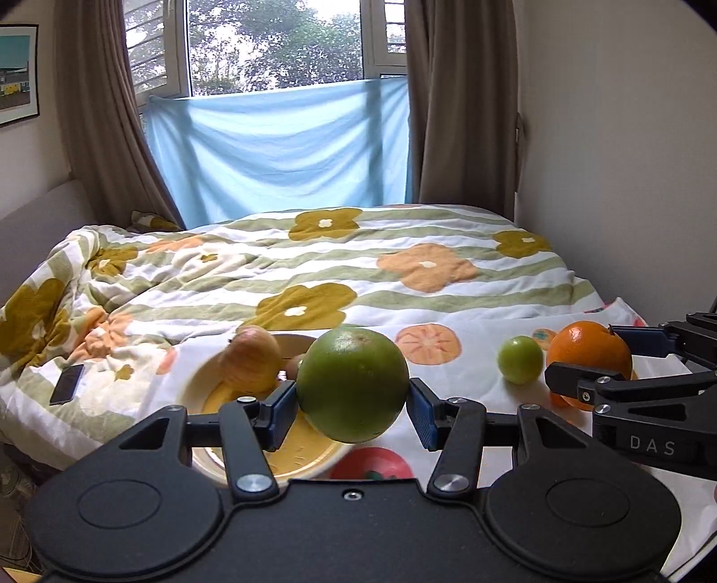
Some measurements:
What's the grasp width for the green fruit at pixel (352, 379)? I'd put it at 4.5 centimetres.
